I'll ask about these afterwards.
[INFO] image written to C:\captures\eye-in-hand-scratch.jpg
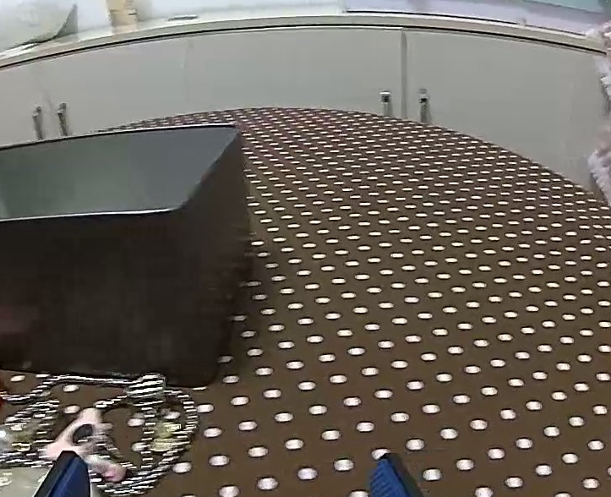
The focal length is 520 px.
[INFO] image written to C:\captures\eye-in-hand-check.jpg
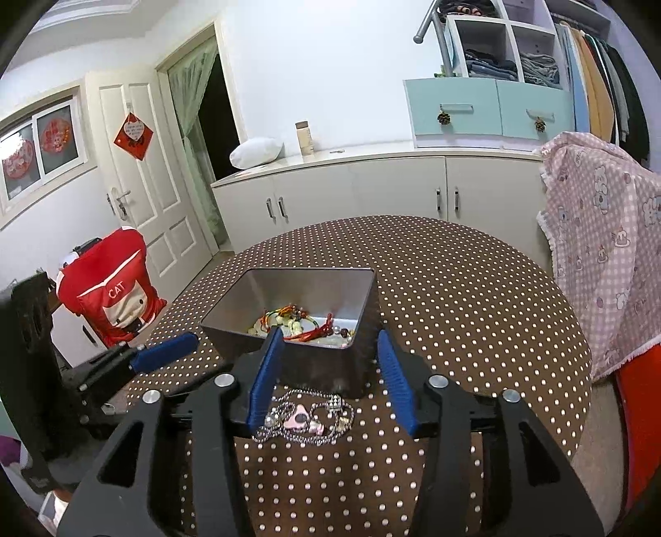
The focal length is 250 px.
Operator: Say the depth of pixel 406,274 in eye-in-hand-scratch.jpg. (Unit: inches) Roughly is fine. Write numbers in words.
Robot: nine inches
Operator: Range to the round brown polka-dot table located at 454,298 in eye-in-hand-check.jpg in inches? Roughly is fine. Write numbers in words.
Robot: ten inches
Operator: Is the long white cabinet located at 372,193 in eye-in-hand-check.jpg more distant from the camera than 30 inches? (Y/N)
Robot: Y
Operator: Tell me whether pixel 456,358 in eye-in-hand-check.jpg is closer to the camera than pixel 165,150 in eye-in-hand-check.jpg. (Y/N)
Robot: Y
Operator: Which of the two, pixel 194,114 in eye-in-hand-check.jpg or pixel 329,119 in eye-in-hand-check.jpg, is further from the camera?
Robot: pixel 194,114 in eye-in-hand-check.jpg
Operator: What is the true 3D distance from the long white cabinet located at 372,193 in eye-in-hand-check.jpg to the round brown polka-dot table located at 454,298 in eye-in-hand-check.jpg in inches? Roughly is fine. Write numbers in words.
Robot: thirty-one inches
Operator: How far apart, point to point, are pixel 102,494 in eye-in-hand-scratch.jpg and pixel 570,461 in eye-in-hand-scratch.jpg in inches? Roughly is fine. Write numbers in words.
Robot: six inches
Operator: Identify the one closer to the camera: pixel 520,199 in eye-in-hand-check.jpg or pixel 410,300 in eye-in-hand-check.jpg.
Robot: pixel 410,300 in eye-in-hand-check.jpg
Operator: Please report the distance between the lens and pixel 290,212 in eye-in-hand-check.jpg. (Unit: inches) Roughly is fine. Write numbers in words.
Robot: forty-five inches
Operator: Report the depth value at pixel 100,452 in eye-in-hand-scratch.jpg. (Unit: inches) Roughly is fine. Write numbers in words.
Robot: six inches
